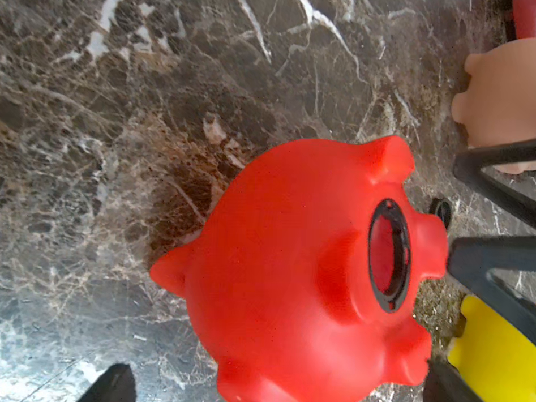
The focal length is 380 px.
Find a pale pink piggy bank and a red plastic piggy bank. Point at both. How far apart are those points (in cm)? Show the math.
Pale pink piggy bank: pixel (529, 95), depth ≈ 32.3 cm
Red plastic piggy bank: pixel (303, 267), depth ≈ 13.4 cm
Offset in the image plane ≈ 22.5 cm
Depth offset = 32.3 − 13.4 = 18.9 cm
Distance = √(offset in the image plane² + depth offset²) = √(22.5² + 18.9²) = 29.4 cm
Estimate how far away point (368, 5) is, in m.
0.288
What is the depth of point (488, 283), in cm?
15.0
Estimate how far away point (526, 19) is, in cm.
42.6
